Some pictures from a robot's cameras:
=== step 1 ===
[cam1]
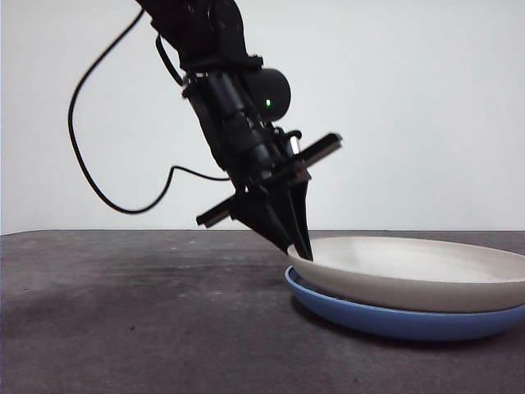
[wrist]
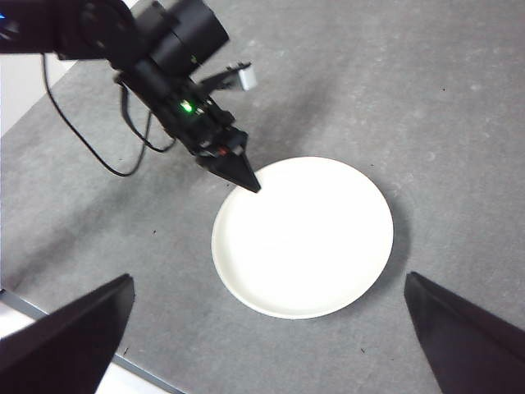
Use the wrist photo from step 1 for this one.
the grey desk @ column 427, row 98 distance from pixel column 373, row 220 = 22.8 cm
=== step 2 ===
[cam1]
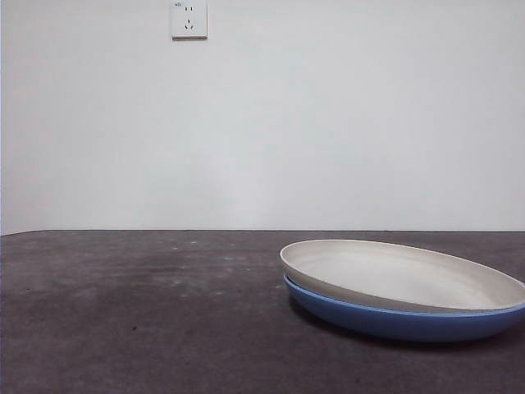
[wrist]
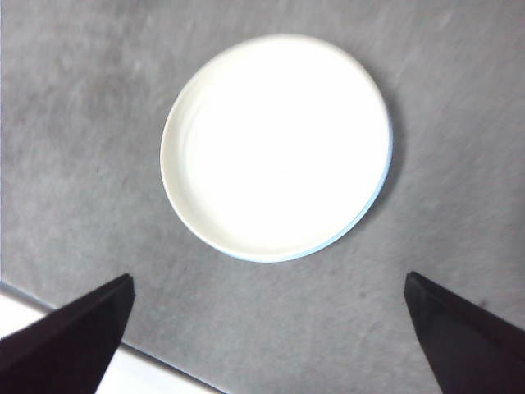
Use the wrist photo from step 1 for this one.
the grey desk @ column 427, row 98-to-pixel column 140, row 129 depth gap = 12.4 cm
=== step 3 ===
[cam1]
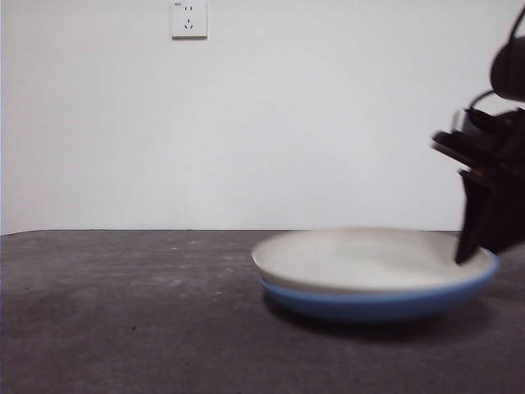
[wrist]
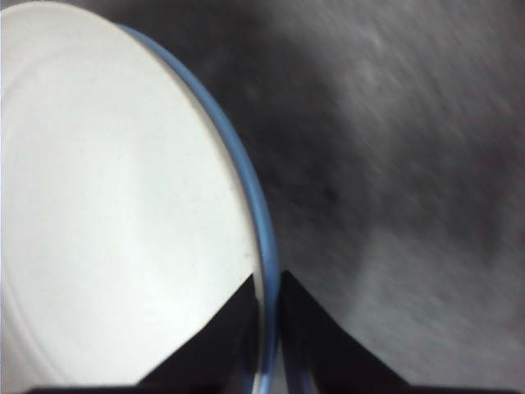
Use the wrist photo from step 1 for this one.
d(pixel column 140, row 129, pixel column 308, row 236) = 38.3 cm
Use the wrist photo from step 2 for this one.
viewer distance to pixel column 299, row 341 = 29.2 cm
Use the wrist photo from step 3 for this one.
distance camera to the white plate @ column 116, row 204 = 17.2 cm
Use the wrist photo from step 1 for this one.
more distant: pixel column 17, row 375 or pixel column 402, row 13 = Pixel column 402, row 13
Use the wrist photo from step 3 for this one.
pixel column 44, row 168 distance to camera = 18.9 cm
